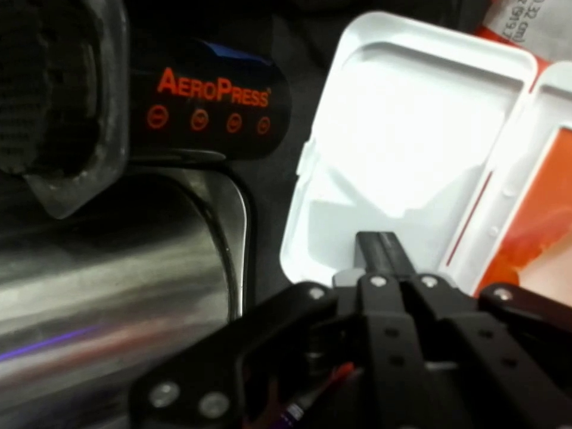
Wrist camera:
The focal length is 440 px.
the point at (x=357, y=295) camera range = 12.2 cm
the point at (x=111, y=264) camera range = 22.8 cm
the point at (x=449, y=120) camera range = 14.7 cm
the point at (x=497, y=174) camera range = 13.7 cm
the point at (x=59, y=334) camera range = 20.8 cm
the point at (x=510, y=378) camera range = 8.0 cm
